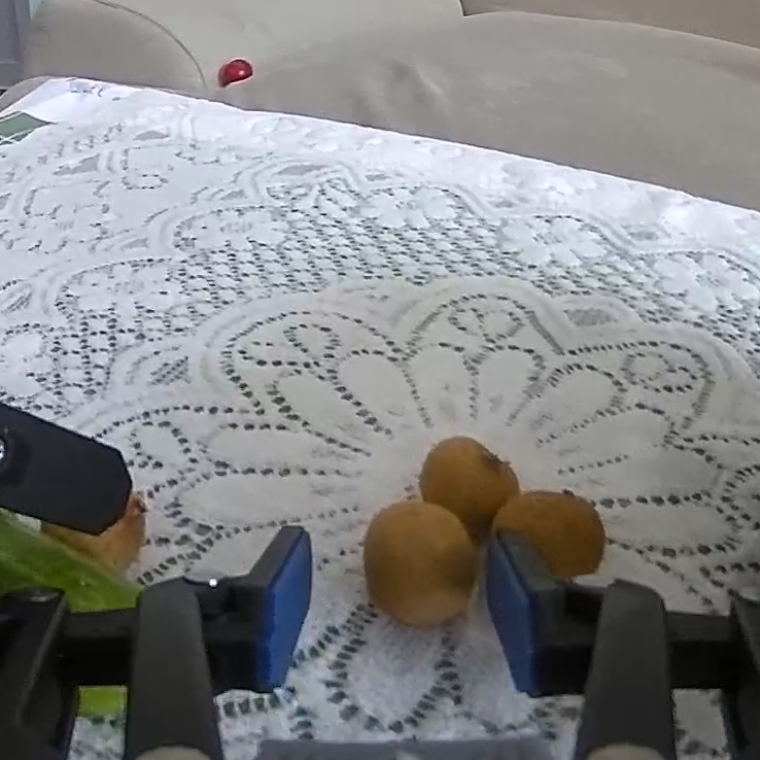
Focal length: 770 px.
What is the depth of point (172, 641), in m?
0.078
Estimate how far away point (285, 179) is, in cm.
41.8
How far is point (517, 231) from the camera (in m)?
0.361
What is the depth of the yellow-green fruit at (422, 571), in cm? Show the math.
Actual size ≈ 2.8 cm
Edge pixels: (422, 501), (422, 626)
Size in the image = 626 − 501 = 125 px
Depth = focal length × actual size / size in the image = 770 × 2.8 / 125 = 17.2 cm
